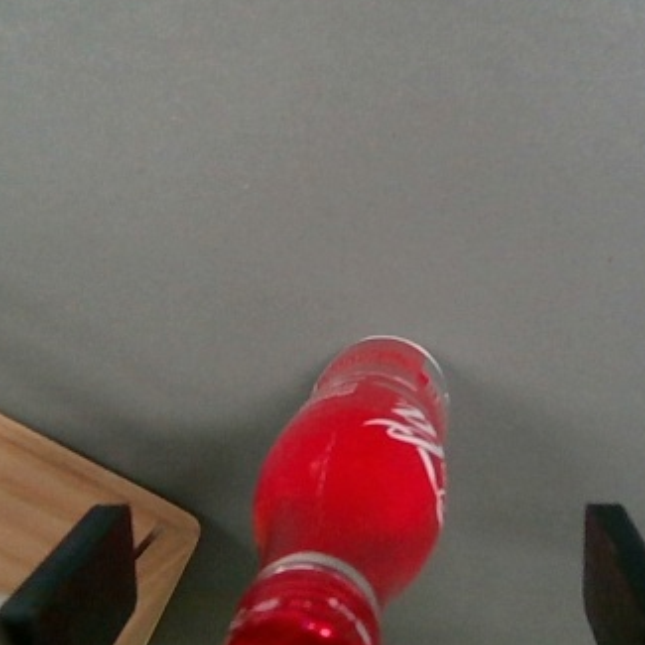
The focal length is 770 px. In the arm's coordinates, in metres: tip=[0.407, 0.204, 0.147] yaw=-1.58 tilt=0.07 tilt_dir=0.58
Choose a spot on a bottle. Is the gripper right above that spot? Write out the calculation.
Bottle: pixel (350, 516)
Spot straight below the gripper: (365, 461)
Gap right in the picture ≈ -0.003 m
Gap up in the picture ≈ -0.010 m
Picture right, in the arm's axes = (cos(yaw), sin(yaw)) = (cos(-1.58), sin(-1.58)) = (-0.009, -1.000)
Picture up, in the arm's axes = (-sin(yaw), cos(yaw)) = (1.000, -0.009)
Move = gap right × picture right + gap up × picture up = -0.003 × (-0.009, -1.000) + (-0.010) × (1.000, -0.009) = (-0.010, 0.003) m
New position = tip + move = (0.407, 0.204) + (-0.010, 0.003) = (0.397, 0.207) m
Length of the move = √((-0.010)² + 0.003²) = 0.010 m
Lined up (within 0.02 m)? 0.010 < 0.02, so yes
